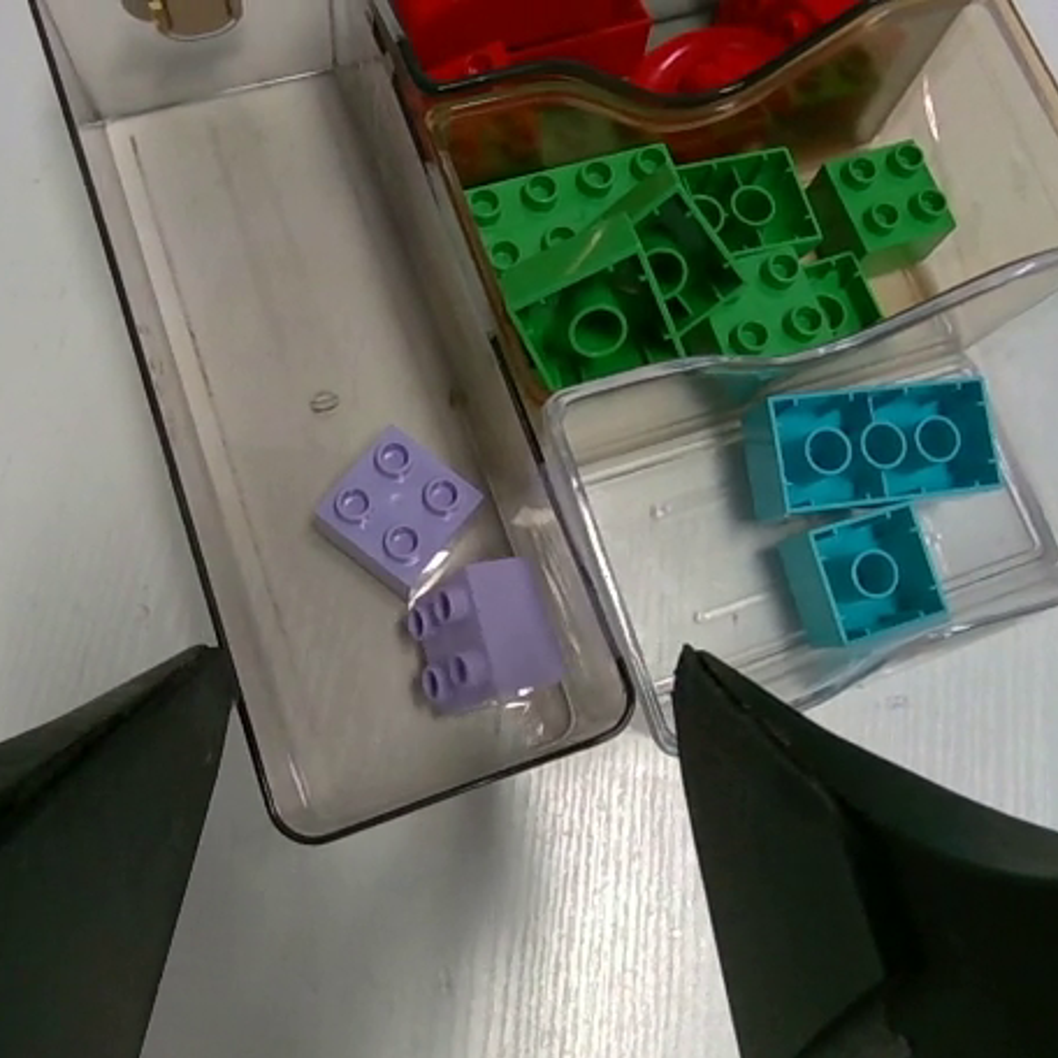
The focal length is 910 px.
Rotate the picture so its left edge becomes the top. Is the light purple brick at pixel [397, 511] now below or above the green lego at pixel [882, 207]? above
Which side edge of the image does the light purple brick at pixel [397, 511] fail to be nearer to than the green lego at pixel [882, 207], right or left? right
